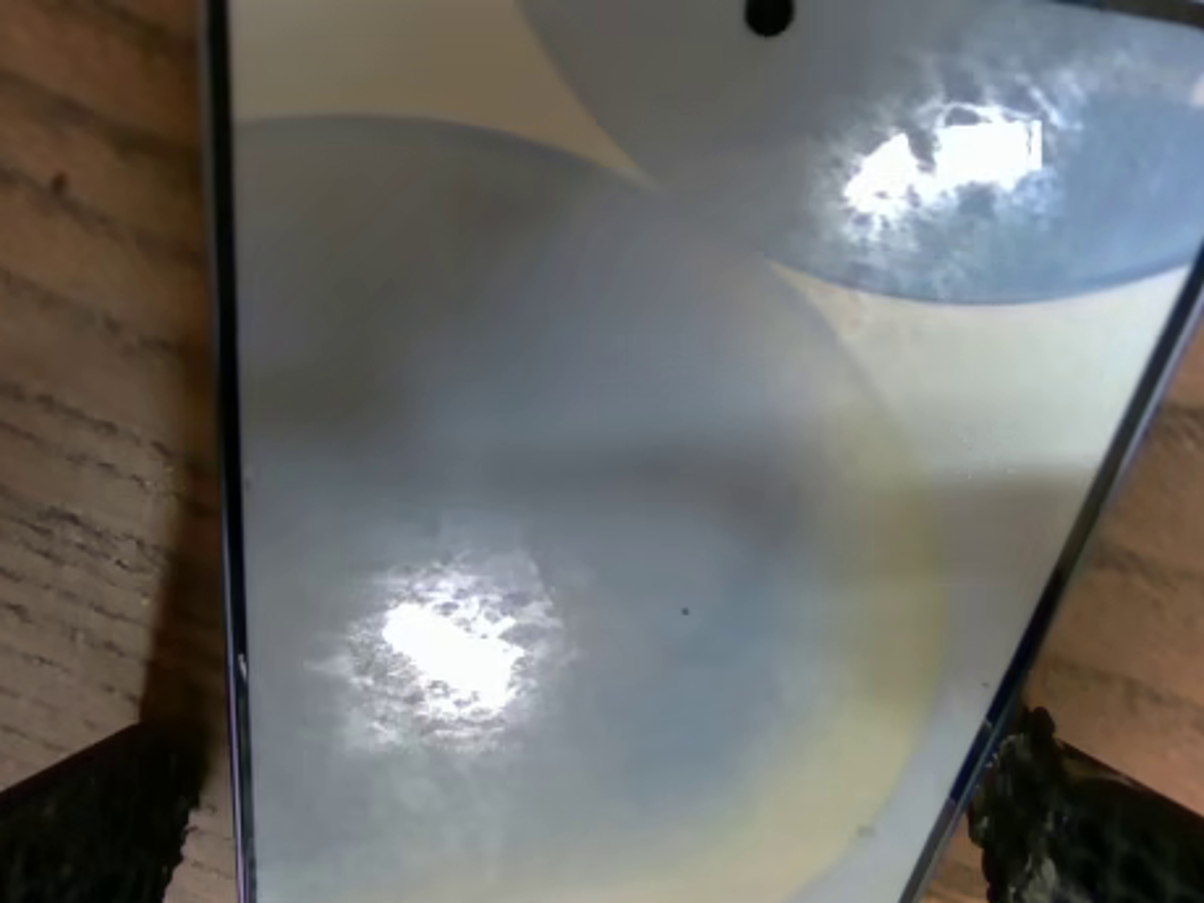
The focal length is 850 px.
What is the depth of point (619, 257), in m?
0.071
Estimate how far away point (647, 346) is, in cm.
7.4
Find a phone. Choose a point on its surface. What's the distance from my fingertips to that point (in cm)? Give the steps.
Where the fingertips would meet: pixel (590, 774), depth: about 9.5 cm
Phone: pixel (715, 278), depth: about 7.2 cm
Forward = object depth - fingertip depth = 7.2 - 9.5 = -2.3 cm
Right of the fingertips: about 1.1 cm
Down from the fingertips: about -5.0 cm
Distance = sqrt(forward^2 + right^2 + down^2) = sqrt((-2.3)^2 + 1.1^2 + (-5.0)^2) = 5.6 cm
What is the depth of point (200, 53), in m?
0.064
